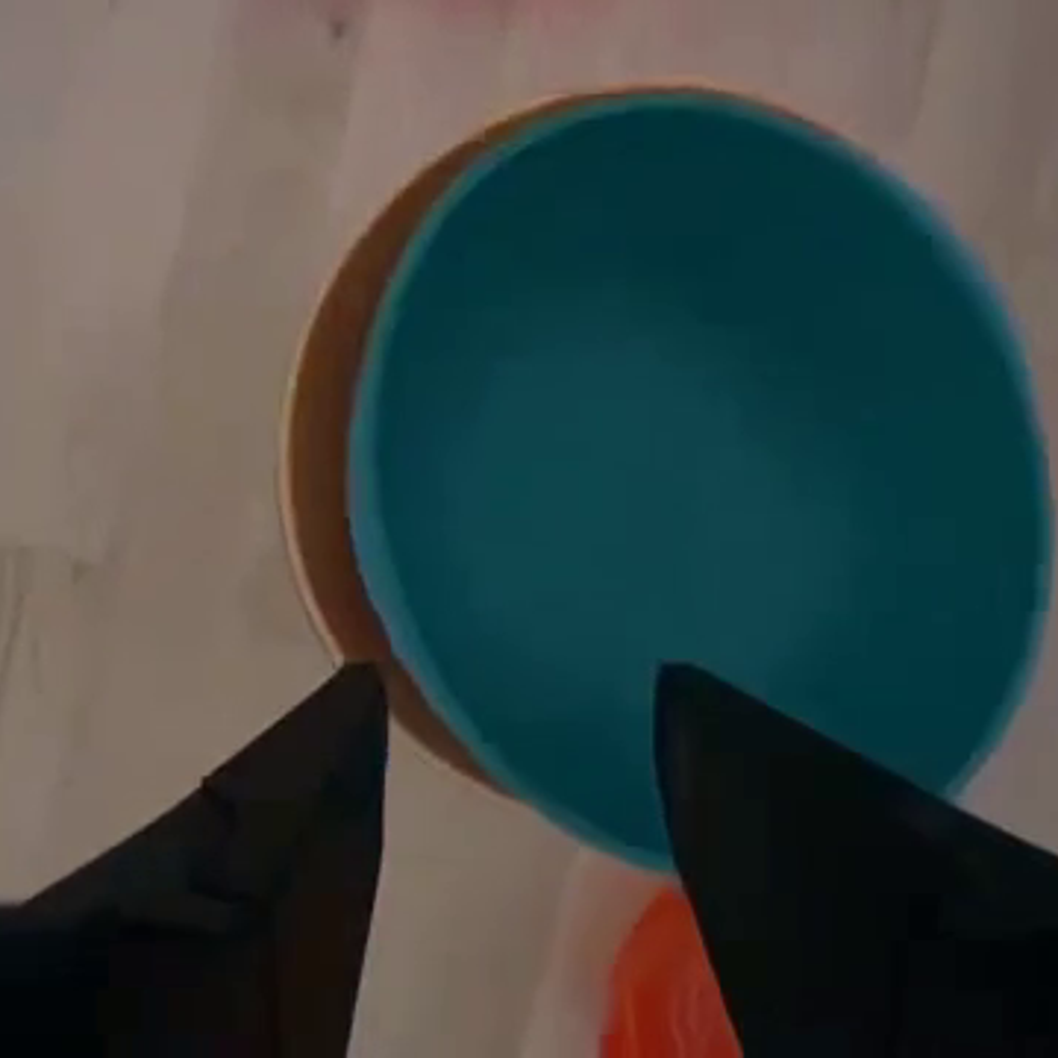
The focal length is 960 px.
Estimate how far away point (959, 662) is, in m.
0.197
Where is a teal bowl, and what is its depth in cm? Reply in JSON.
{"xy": [703, 442], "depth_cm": 23.5}
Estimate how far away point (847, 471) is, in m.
0.225
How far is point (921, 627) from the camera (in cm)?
20.7
